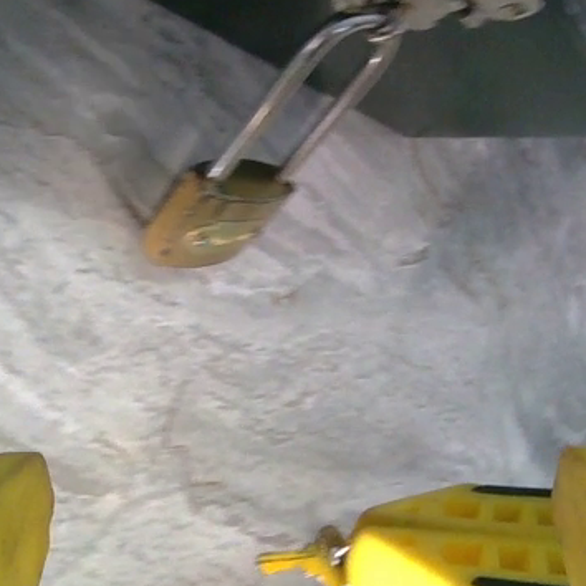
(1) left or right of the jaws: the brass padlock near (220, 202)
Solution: left
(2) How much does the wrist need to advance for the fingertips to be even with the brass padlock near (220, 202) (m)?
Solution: 0.060 meters
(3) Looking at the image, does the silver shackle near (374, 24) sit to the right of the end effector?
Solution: yes
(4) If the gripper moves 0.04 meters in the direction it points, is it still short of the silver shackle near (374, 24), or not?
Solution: yes
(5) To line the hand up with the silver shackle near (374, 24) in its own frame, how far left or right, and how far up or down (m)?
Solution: right by 0.014 meters; up by 0.056 meters
